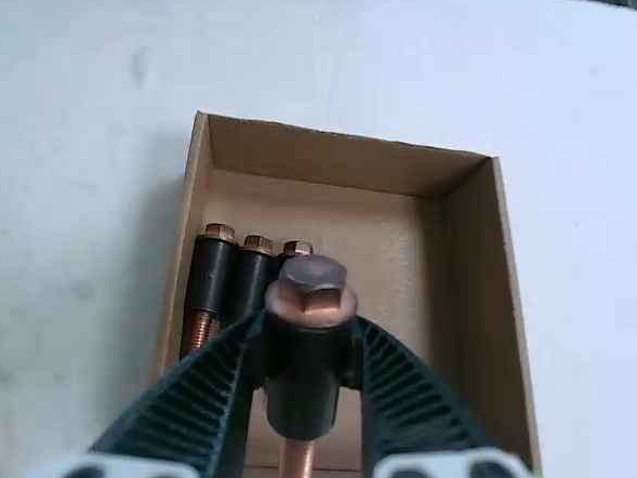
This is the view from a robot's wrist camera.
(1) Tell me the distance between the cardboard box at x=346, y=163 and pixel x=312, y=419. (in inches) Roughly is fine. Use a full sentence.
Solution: As the crow flies, the cardboard box at x=346, y=163 to pixel x=312, y=419 is 6 inches.
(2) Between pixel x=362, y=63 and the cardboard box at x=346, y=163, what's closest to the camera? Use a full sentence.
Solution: Of pixel x=362, y=63 and the cardboard box at x=346, y=163, the shallower in depth is the cardboard box at x=346, y=163.
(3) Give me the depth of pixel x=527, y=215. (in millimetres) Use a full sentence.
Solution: From the viewpoint of this photo, pixel x=527, y=215 is 297 millimetres away.
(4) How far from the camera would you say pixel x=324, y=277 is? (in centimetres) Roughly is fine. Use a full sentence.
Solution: The camera is separated from pixel x=324, y=277 by 11 centimetres.
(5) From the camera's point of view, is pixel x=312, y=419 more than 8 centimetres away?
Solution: yes
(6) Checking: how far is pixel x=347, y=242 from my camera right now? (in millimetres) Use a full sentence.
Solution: In camera coordinates, pixel x=347, y=242 has a depth of 264 millimetres.
